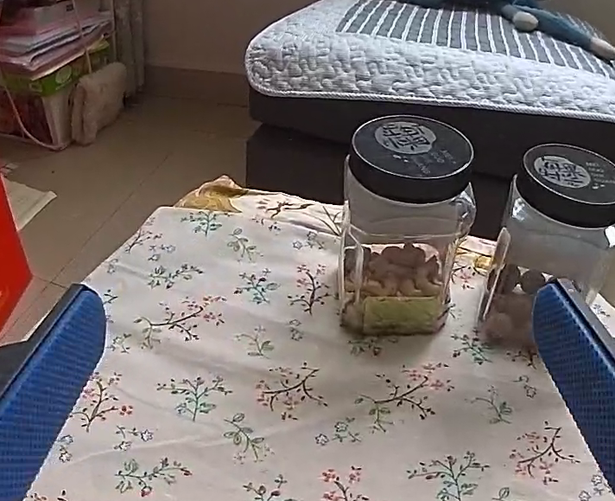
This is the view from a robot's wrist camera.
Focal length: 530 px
Quick one: depth of the surface at (369, 347)?
Options: 44.0 cm | 63.1 cm
Answer: 44.0 cm
Quick one: depth of the surface at (432, 150)?
Options: 37.5 cm | 80.3 cm
Answer: 37.5 cm
Depth-wise, how much farther is the surface at (516, 60) than the surface at (256, 408)?
Options: 24.8 cm | 6.7 cm | 12.9 cm
Answer: 24.8 cm
The surface at (298, 441) and the surface at (504, 22): which one is nearer to the camera?
Options: the surface at (504, 22) | the surface at (298, 441)
Answer: the surface at (298, 441)
depth from camera for the surface at (91, 459)
Options: 18.8 cm | 115.2 cm | 34.4 cm | 62.9 cm
Answer: 34.4 cm
